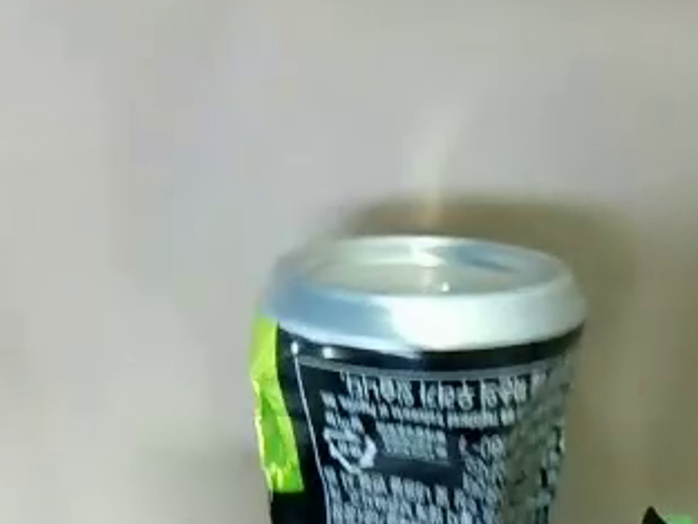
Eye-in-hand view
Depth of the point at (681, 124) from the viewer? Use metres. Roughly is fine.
0.14 m.
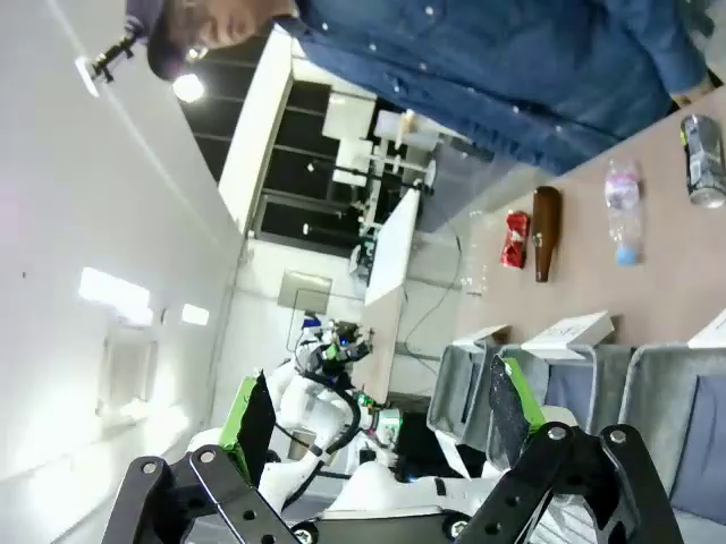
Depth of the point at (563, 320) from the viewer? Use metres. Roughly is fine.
0.65 m.
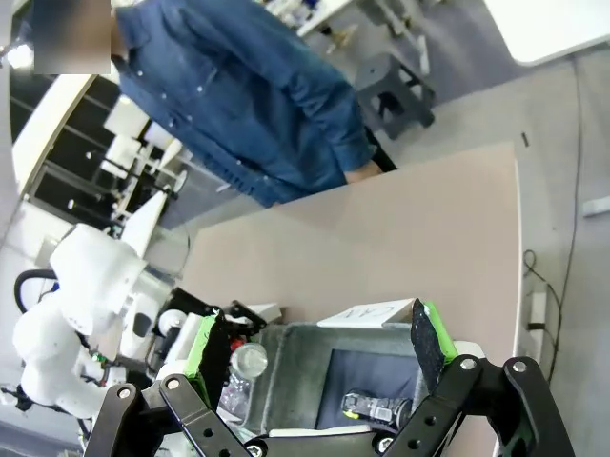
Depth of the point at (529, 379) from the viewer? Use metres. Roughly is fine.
0.08 m.
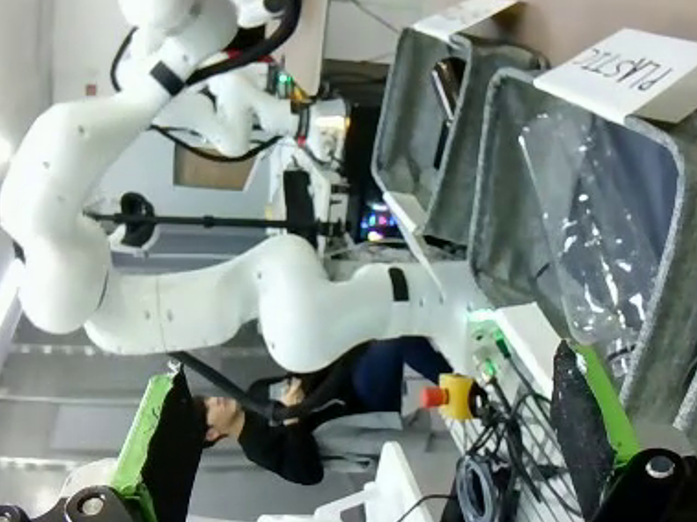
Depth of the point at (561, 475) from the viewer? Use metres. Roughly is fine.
0.88 m.
